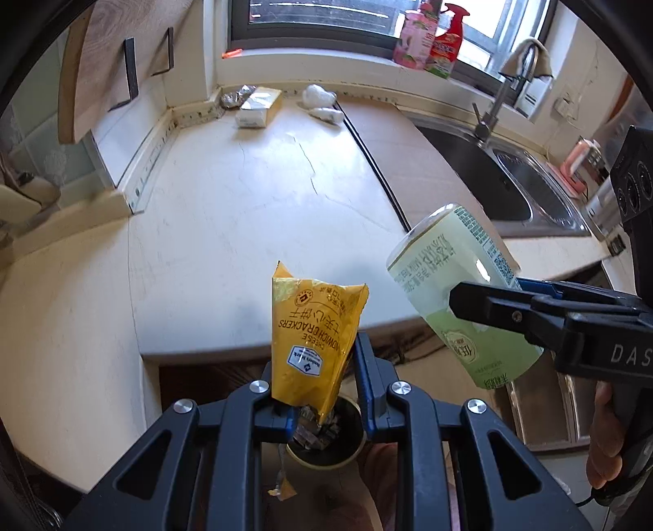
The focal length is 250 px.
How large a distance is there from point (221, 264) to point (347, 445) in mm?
708

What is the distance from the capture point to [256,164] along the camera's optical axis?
0.31 meters

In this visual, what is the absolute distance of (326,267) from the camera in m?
0.24

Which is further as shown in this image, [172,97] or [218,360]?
[172,97]

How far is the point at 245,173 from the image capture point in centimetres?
30.1

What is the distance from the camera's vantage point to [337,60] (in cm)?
41.8

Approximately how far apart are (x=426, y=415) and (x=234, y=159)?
0.37 m

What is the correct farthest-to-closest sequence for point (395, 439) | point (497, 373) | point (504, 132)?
point (504, 132) → point (497, 373) → point (395, 439)

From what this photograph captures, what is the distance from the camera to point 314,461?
1.899ft

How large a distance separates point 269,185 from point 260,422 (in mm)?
282

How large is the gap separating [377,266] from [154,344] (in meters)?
0.23

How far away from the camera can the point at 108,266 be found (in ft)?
0.68

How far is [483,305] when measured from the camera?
100mm

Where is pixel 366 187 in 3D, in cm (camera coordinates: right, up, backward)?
(5.5, 11.8, -31.4)

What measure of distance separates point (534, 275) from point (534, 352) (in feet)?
0.92

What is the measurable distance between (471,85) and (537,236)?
0.63m

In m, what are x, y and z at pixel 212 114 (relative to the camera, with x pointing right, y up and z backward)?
(-0.217, 0.313, -0.374)

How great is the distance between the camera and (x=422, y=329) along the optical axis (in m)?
0.26

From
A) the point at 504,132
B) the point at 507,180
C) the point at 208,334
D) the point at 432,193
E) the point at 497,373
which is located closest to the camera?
the point at 497,373

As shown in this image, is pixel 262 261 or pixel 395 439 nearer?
pixel 395 439

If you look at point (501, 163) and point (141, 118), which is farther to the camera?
point (501, 163)

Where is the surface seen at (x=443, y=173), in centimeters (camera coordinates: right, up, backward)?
(19.5, 17.0, -35.8)

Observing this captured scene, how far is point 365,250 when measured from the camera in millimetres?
259
